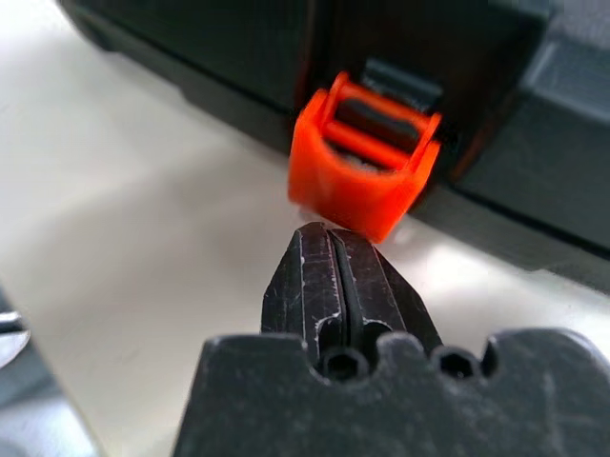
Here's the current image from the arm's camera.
Measured from the camera, point [55, 439] is 0.08 m away.
In this image, the depth of point [276, 67] is roughly 0.08 m.
The distance from point [167, 317] to point [228, 376] is 0.05 m.
